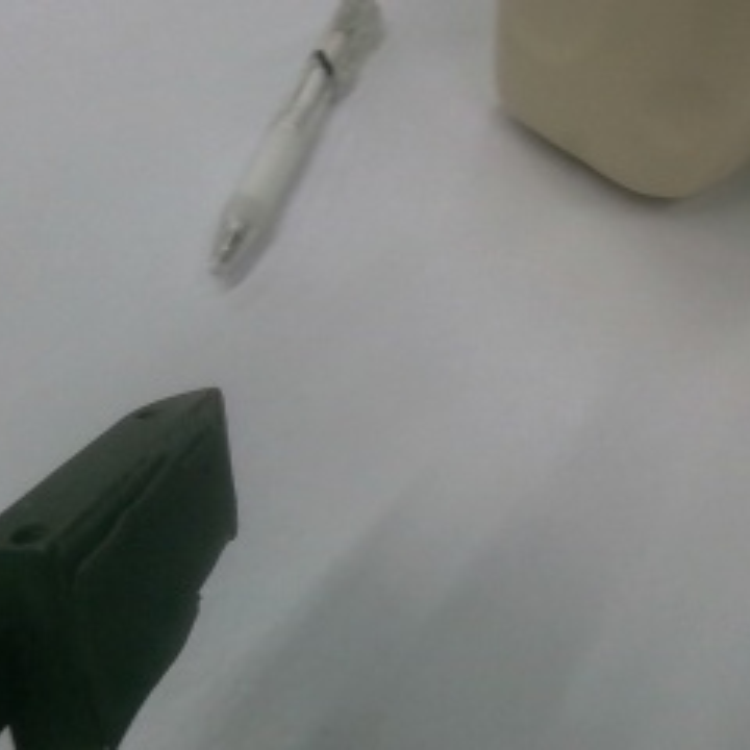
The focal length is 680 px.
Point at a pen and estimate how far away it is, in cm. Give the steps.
Pixel: (289, 132)
Edge pixels: (269, 125), (315, 150)
Size in the image = √((315 − 269)² + (150 − 125)²) = 52 px
Real size ≈ 1.5 cm
Depth = focal length × real size / size in the image = 680 × 1.5 / 52 = 19.6 cm
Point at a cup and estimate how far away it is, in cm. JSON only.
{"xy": [667, 76], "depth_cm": 16.3}
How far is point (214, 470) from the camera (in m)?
0.086
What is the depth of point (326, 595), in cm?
13.1
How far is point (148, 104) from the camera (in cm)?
21.4
